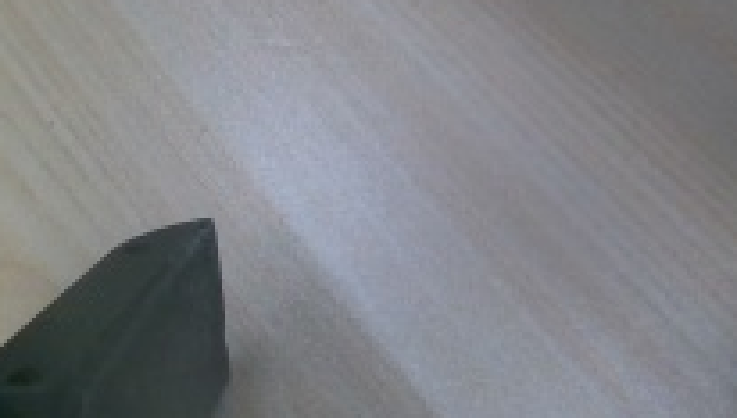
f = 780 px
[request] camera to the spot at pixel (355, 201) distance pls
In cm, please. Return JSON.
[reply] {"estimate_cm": 12}
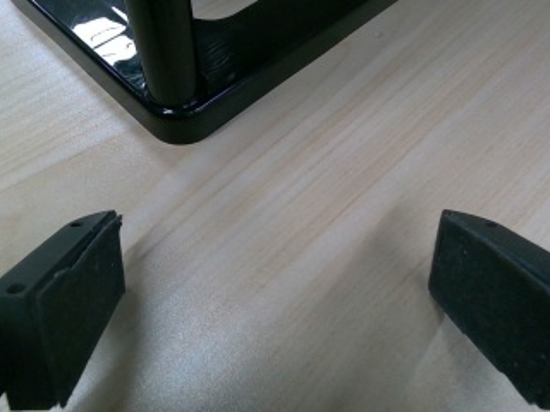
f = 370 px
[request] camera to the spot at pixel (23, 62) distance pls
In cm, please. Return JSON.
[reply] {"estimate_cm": 13}
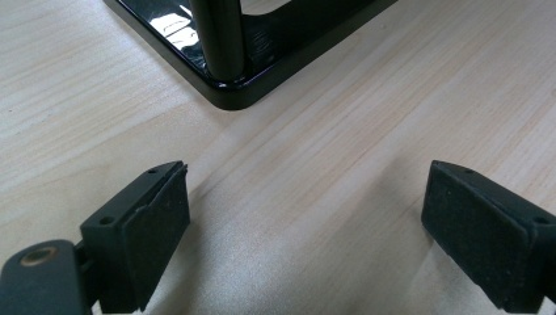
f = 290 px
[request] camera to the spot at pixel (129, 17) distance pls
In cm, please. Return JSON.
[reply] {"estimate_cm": 14}
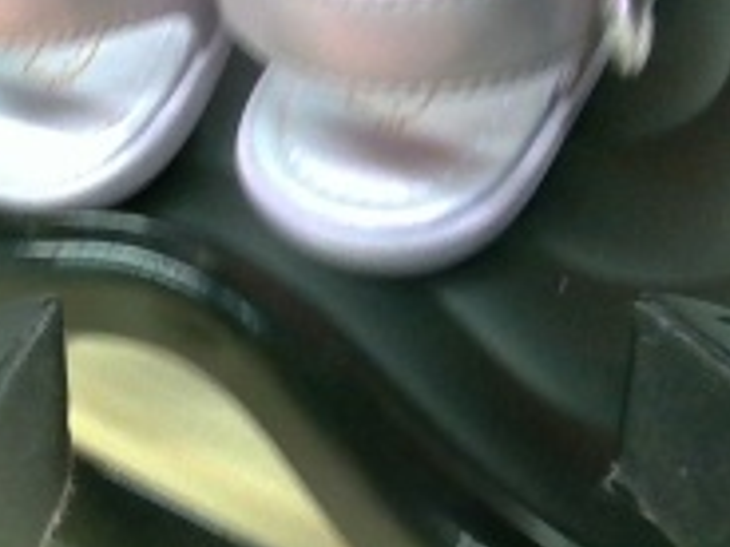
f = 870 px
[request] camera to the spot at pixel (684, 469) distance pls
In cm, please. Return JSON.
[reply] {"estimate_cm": 9}
